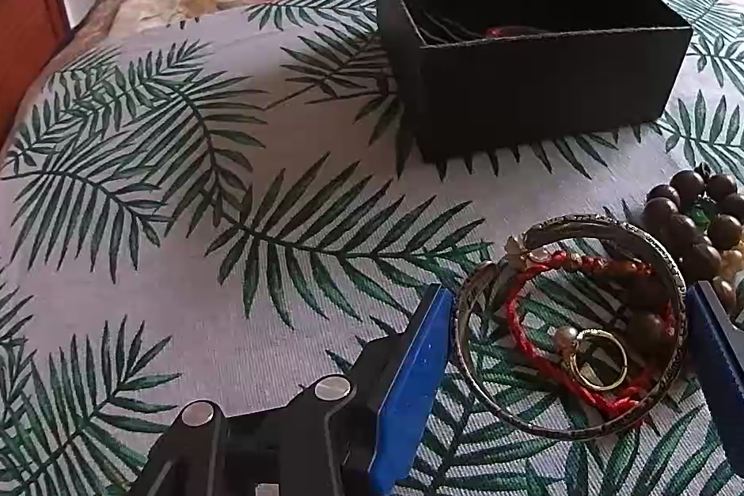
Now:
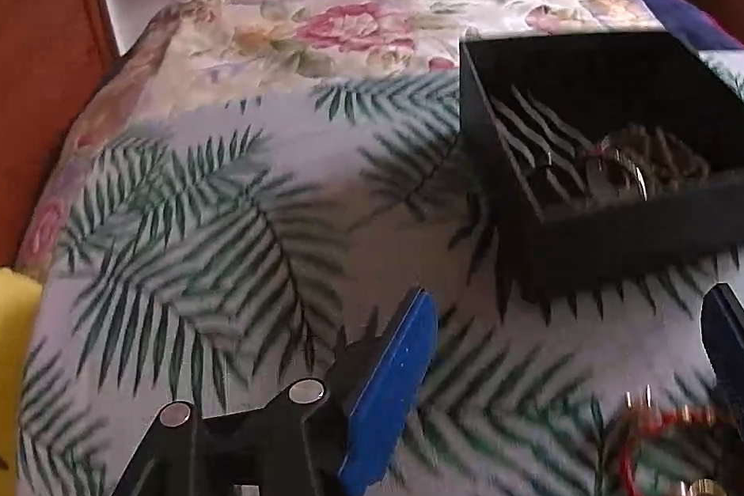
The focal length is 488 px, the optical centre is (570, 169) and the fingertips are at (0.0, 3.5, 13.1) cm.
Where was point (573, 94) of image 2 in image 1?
out of view
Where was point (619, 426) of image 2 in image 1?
[507, 269]
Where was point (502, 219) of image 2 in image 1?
[405, 86]
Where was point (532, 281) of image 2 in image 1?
[425, 131]
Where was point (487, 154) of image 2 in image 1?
[395, 31]
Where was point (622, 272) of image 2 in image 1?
[519, 140]
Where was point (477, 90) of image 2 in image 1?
out of view
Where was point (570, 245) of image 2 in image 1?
[463, 94]
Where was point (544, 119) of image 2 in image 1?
[457, 22]
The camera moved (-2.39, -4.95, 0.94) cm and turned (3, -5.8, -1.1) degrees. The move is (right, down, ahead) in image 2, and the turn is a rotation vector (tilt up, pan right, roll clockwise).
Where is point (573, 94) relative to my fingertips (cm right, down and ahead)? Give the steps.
Same point in image 1: out of view, so can't triangulate
Depth by eye ≈ 27.9 cm
Right of the camera = (x − centre x) × depth / focal length = (573 − 570) × 27.9 / 488 = 0.2 cm
Down from the camera = (y − centre y) × depth / focal length = (94 − 169) × 27.9 / 488 = -4.3 cm
From the fingertips = (right, down, depth) − fingertips = (0.2, -4.3, 27.9) − (0.0, 3.5, 13.1) = (0.2, -7.8, 14.8) cm
Would closing now pinch that exact spot? no
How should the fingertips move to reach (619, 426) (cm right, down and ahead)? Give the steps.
Same point in image 1: (507, 269)
Lens distortion: too large to triangulate
Depth by eye ≈ 16.1 cm
Right of the camera ≈ 1.8 cm
Down from the camera ≈ 9.4 cm
From the fingertips = (right, down, depth) − fingertips = (1.8, 9.4, 16.1) − (0.0, 3.5, 13.1) = (1.8, 5.9, 3.0) cm
Would closing now pinch that exact spot? no
